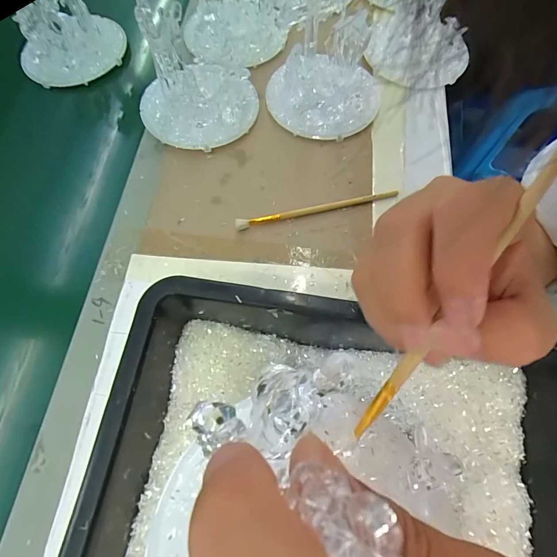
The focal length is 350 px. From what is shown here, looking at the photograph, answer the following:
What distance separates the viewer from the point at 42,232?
0.64m

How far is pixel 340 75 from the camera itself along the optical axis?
40.1cm

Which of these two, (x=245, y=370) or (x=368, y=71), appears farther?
(x=368, y=71)

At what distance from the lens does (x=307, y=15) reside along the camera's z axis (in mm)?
338

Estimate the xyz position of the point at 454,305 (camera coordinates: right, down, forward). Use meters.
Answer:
(0.061, 0.009, 0.121)

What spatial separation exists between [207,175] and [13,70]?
0.29 meters

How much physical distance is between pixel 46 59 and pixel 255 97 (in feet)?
0.83

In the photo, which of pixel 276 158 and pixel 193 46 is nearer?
pixel 276 158

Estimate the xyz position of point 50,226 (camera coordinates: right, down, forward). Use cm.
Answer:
(-40.2, -9.2, 64.1)

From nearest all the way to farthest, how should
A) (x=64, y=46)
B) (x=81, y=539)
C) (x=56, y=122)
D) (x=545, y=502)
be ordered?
1. (x=81, y=539)
2. (x=545, y=502)
3. (x=64, y=46)
4. (x=56, y=122)

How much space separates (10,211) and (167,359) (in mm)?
520

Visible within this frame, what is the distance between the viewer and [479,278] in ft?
0.38

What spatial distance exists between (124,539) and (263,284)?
0.20 m

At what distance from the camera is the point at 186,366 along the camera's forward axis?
260 mm

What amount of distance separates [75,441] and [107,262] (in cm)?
15.1

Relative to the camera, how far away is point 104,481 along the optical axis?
19.4 cm

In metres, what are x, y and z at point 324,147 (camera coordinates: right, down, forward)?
(0.051, -0.145, 0.387)

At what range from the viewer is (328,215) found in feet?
1.16

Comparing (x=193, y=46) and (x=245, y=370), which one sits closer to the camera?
(x=245, y=370)

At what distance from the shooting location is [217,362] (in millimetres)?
266

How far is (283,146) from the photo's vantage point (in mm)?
388

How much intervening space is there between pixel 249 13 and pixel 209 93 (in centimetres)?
14.3

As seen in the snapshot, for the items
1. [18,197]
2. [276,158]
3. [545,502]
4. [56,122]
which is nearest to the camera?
[545,502]
